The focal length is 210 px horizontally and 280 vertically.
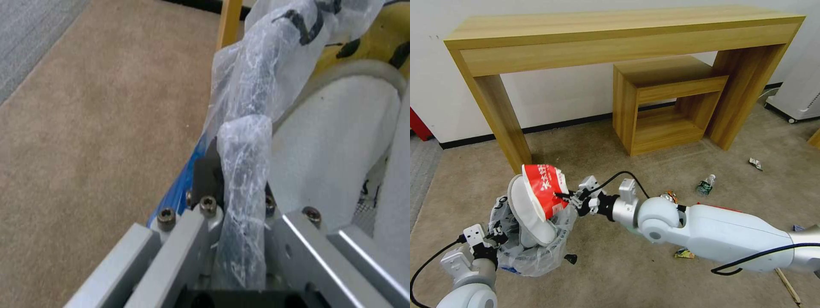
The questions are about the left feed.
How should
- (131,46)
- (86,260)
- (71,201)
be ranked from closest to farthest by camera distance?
1. (86,260)
2. (71,201)
3. (131,46)

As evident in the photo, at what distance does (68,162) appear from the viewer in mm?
487

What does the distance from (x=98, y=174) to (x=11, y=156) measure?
196 mm

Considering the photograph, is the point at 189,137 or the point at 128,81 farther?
the point at 128,81

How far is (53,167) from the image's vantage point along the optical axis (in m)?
0.476

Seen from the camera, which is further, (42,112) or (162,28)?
(162,28)

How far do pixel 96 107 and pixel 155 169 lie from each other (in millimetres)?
234

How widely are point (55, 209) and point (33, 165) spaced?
11.2 centimetres

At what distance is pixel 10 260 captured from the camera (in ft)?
1.222

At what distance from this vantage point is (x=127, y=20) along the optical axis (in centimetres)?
84.7

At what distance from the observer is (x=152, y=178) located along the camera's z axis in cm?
50.3

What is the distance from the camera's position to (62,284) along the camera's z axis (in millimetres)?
366

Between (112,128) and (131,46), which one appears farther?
(131,46)

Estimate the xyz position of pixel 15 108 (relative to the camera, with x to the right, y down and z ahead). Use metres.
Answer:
(-0.497, -0.086, 0.546)

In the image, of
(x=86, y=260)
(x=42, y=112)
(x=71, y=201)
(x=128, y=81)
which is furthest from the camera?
(x=128, y=81)

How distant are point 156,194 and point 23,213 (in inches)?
10.33

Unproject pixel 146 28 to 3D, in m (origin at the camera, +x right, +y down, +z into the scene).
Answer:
(-0.233, -0.371, 0.838)

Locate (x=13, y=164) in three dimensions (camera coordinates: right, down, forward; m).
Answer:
(-0.430, 0.020, 0.465)

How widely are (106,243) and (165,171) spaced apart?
0.176m

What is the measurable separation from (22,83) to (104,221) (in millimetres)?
432

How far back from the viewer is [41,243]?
15.49 inches

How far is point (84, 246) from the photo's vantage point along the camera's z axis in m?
0.403

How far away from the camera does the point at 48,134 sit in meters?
0.518
